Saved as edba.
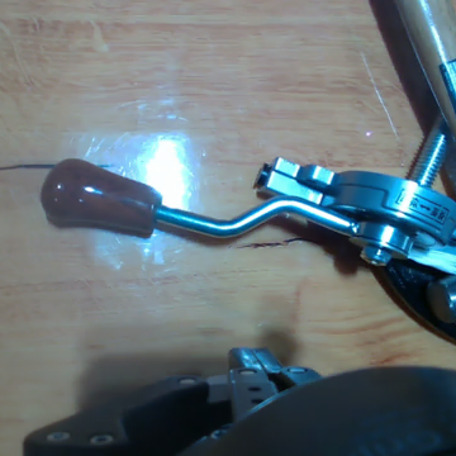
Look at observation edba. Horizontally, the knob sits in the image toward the left.
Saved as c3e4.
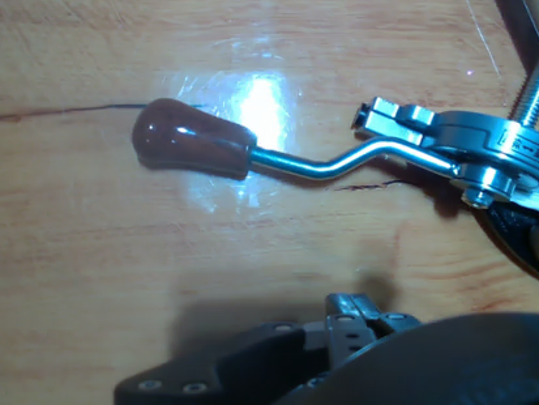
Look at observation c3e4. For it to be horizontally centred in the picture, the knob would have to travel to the right.
